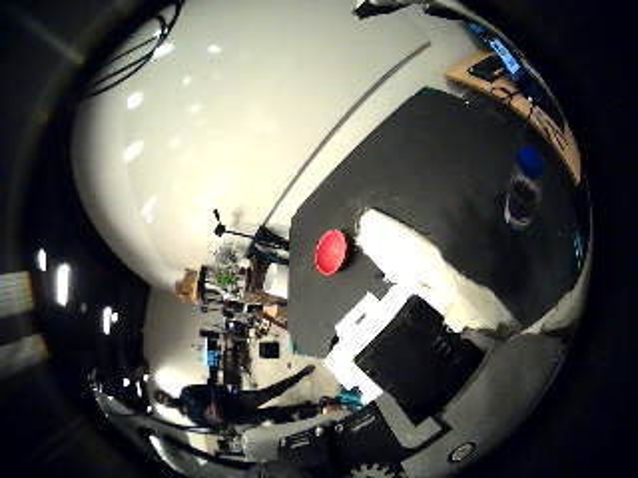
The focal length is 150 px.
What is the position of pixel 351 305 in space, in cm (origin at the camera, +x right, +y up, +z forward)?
(11.9, -23.3, 47.2)

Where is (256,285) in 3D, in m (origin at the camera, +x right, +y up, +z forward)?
(-0.610, -0.511, 1.449)

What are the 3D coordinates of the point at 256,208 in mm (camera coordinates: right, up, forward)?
(-468, 217, 1135)

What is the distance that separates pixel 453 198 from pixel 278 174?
0.90 metres

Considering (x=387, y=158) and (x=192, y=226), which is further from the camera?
(x=192, y=226)

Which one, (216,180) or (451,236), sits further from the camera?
(216,180)

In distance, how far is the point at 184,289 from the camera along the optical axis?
183.0 centimetres

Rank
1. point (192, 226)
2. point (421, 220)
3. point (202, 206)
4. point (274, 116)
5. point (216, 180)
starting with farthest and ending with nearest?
1. point (192, 226)
2. point (202, 206)
3. point (216, 180)
4. point (274, 116)
5. point (421, 220)

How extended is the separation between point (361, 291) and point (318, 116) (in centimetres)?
80.1

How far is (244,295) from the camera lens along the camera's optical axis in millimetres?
1485

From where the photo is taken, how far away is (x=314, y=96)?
1.789ft

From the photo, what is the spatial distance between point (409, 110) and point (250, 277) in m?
1.78

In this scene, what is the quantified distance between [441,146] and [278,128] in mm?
731

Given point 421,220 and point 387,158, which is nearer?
point 421,220

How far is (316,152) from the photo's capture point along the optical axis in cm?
80.2

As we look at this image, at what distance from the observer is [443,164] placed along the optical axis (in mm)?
331

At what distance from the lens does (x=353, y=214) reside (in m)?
0.60

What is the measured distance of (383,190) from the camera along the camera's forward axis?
0.51m

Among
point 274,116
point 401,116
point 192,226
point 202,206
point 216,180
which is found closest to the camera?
point 401,116

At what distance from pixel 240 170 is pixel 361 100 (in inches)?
31.50

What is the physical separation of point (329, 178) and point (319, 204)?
0.17m

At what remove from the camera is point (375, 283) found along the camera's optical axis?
428mm

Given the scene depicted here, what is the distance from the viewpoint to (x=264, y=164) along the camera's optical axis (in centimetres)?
84.1
